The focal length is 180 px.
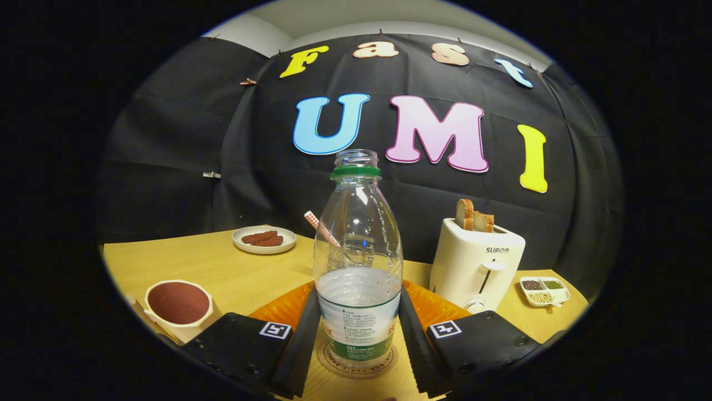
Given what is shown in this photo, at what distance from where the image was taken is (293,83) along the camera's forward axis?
0.71 meters

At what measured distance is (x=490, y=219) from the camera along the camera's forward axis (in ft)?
0.81

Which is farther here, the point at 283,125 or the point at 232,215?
the point at 232,215

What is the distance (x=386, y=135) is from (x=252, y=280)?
60.9cm

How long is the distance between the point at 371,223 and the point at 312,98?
0.84 m

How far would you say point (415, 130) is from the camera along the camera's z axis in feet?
1.77

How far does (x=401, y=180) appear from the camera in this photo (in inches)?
22.11

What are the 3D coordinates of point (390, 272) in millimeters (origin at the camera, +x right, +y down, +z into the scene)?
(18, 45, 104)

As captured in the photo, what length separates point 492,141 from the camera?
0.46 m

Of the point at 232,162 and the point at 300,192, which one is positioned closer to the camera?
the point at 300,192

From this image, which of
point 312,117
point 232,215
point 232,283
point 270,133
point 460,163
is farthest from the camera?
point 232,215

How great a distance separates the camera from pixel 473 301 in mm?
192

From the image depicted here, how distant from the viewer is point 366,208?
107 millimetres

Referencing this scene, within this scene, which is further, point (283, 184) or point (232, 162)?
point (232, 162)

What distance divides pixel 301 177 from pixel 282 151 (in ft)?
0.60

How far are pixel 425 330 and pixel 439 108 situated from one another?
692mm

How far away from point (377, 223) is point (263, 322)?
93 millimetres

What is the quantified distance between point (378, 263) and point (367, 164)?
0.07 metres

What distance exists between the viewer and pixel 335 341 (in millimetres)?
103

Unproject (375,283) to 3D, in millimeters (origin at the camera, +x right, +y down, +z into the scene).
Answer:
(9, 51, 99)

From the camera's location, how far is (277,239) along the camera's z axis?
19.91 inches

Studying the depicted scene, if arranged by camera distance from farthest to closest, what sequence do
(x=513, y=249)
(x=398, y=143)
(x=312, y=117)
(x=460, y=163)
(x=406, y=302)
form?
1. (x=312, y=117)
2. (x=398, y=143)
3. (x=460, y=163)
4. (x=513, y=249)
5. (x=406, y=302)

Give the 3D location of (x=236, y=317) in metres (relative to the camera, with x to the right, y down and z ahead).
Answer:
(-0.066, 0.067, 0.061)
